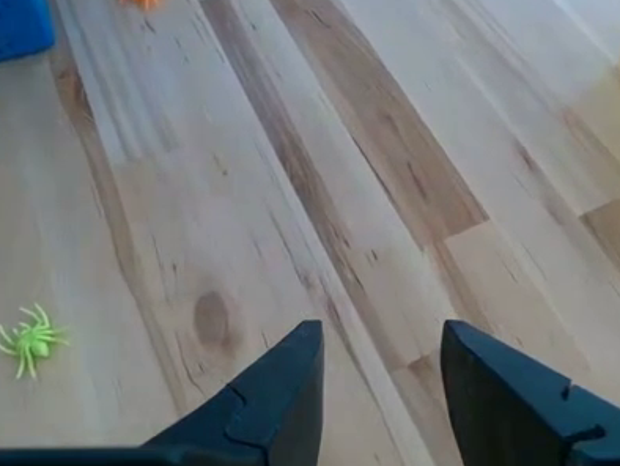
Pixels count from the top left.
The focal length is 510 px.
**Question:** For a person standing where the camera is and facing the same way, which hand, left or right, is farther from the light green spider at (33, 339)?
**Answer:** Right.

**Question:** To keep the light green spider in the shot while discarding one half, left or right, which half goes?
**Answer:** Right.

